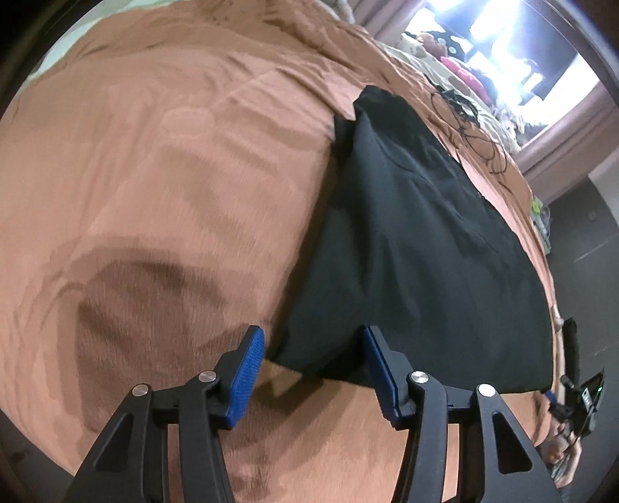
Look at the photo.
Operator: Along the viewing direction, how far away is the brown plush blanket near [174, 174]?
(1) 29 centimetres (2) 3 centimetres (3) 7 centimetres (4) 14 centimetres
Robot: (4)
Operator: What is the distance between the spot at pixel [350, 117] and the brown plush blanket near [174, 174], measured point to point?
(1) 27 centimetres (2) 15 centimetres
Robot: (1)
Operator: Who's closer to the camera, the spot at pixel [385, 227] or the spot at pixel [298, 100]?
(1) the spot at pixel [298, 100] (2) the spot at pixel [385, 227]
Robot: (2)
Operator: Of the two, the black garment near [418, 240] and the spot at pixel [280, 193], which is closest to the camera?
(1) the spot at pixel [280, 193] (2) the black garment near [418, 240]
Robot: (1)
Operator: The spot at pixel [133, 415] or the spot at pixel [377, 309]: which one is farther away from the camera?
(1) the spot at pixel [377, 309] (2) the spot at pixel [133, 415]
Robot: (1)
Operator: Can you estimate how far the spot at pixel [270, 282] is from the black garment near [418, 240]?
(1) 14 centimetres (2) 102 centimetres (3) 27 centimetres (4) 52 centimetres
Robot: (1)
